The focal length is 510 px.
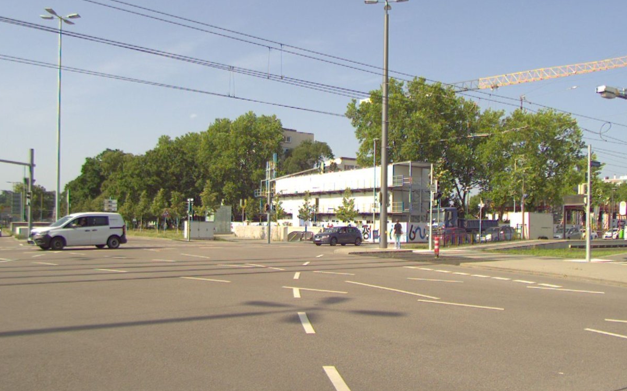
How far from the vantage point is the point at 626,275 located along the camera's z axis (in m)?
13.5

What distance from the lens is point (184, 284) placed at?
10773 millimetres

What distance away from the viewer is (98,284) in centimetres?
1038

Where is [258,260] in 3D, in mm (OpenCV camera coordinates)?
(-1878, 2106, 17247)

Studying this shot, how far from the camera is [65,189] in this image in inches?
1502

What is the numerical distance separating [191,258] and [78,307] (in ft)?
31.1

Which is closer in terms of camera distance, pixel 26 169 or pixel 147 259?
pixel 147 259

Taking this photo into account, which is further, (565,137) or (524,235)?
(565,137)

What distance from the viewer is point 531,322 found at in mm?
7736

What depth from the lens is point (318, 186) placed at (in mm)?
71471

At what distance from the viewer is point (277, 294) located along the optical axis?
9661 mm

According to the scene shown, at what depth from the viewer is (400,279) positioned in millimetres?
12341

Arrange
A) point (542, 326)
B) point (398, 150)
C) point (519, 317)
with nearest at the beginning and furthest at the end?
point (542, 326) < point (519, 317) < point (398, 150)

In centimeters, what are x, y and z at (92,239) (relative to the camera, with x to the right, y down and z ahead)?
(-1092, 213, 2521)

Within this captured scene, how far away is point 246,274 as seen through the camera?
42.3 ft

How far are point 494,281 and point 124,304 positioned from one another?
8620 millimetres

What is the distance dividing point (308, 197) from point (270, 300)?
64.6 meters

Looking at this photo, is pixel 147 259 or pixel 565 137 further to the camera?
pixel 565 137

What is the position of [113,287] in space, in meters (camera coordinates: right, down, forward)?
(-4.00, 1.77, 10.16)

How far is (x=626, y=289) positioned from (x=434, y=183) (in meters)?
16.5

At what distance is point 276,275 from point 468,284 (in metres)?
4.60

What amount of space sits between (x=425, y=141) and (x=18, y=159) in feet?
164

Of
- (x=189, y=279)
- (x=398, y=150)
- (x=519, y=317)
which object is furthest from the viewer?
(x=398, y=150)
